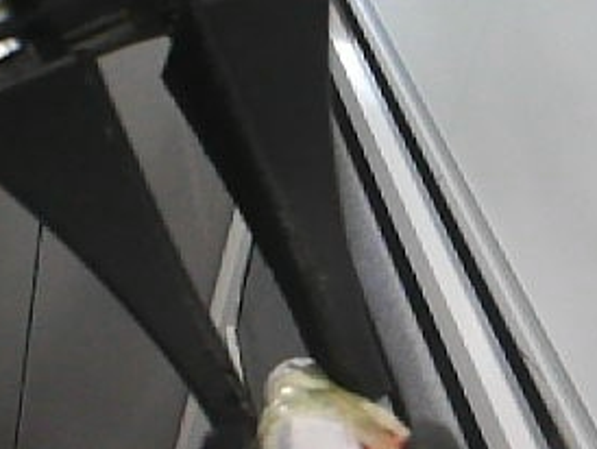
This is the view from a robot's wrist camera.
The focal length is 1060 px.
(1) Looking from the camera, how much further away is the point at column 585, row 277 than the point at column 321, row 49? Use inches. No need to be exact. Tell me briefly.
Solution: The point at column 585, row 277 is farther by 11 inches.
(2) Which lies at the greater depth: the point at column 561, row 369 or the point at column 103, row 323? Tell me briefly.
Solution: It's the point at column 103, row 323.
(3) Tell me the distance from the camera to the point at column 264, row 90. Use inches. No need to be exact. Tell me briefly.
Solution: Around 6 inches.
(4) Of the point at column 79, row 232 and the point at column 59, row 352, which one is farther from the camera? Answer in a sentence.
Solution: The point at column 59, row 352 is the more distant one.
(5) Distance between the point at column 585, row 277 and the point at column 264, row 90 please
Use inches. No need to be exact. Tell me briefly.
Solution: My estimate is 12 inches.
